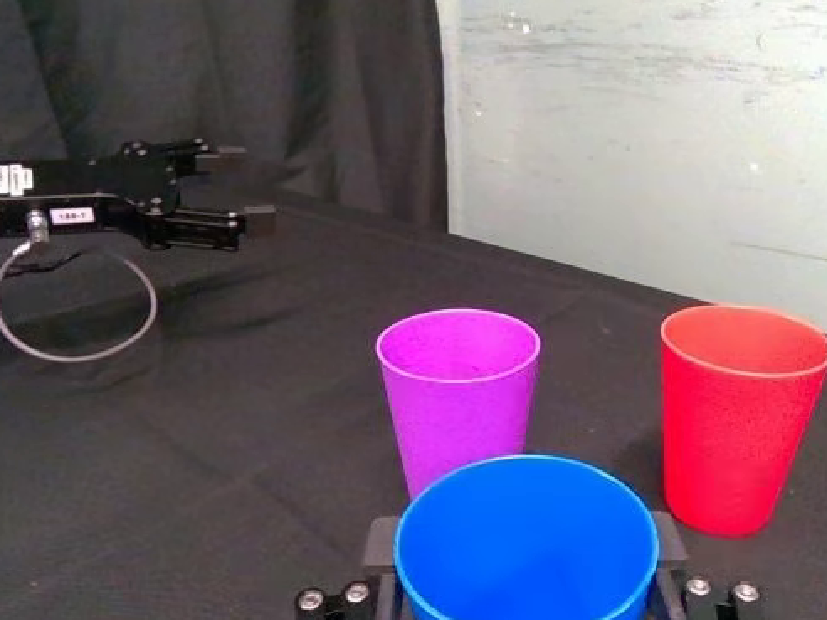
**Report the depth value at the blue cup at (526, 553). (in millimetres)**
188

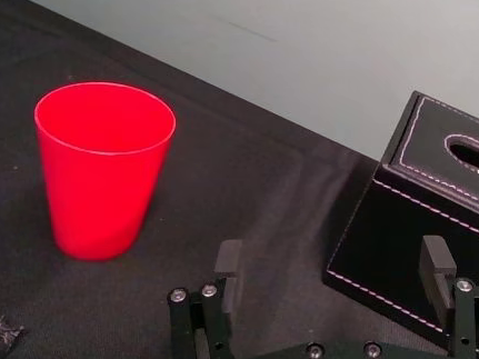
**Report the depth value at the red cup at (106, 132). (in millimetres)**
254

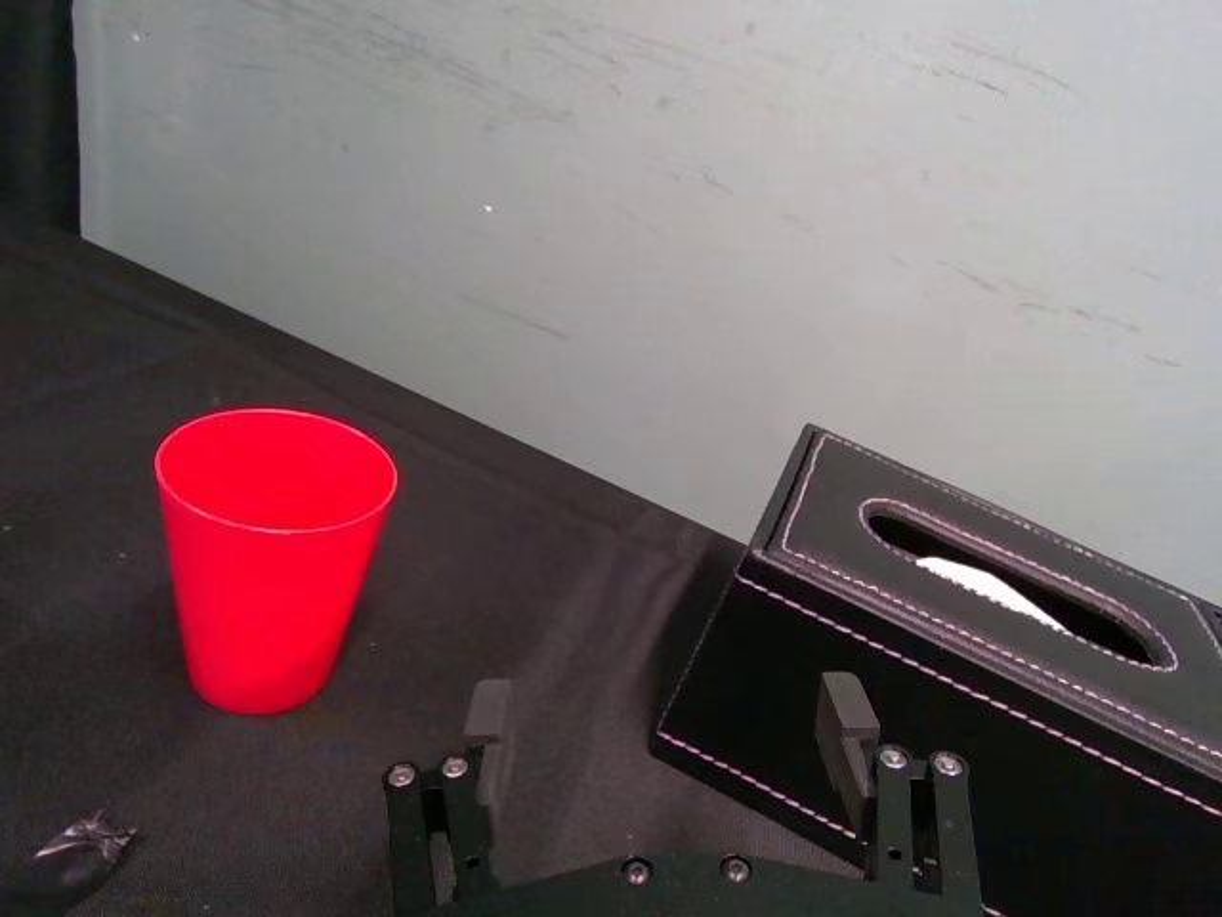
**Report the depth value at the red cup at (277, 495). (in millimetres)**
254

